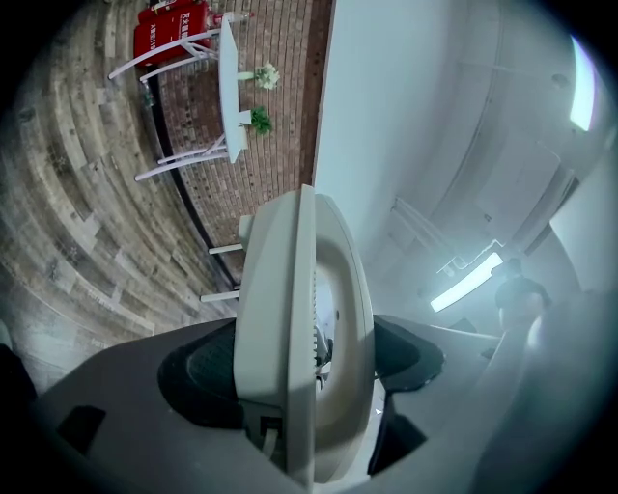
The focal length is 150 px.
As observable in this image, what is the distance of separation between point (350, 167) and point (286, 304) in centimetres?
167.7

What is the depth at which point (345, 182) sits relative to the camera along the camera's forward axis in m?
1.561

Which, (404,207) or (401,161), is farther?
(404,207)

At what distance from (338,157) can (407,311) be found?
2819mm

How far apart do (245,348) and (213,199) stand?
68.22 inches

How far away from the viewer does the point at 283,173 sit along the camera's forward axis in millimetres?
1422

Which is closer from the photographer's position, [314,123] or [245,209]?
[314,123]

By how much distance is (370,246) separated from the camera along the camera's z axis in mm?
2786

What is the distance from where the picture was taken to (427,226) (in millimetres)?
1563

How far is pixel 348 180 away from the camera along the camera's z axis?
5.087ft

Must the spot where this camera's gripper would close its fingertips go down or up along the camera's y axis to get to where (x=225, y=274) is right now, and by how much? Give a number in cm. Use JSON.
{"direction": "down", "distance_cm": 43.5}

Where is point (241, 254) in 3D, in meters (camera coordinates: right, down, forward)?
(-1.021, 0.119, 2.107)

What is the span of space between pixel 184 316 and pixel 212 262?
40.03 inches

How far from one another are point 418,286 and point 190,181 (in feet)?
11.214

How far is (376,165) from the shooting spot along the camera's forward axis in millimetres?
1481

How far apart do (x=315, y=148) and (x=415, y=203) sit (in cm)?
177.9

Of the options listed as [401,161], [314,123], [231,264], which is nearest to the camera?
[314,123]

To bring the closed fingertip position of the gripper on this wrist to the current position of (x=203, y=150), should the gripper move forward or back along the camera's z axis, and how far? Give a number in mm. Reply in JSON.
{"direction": "forward", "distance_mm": 788}

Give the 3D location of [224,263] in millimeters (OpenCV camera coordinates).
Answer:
(-1345, 279, 2129)

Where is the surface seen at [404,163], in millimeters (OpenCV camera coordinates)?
(1222, -1068, 1531)

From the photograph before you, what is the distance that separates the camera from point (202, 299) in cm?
135.6

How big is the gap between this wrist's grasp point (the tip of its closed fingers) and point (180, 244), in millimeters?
1633

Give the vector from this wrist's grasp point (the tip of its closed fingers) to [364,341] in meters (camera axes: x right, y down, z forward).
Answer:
(0.027, 0.006, -0.031)

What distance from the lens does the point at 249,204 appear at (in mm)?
1568

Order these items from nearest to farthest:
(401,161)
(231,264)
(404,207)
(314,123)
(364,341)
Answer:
(364,341), (314,123), (401,161), (404,207), (231,264)

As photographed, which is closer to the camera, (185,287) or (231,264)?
(185,287)

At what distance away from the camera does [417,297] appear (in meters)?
2.098
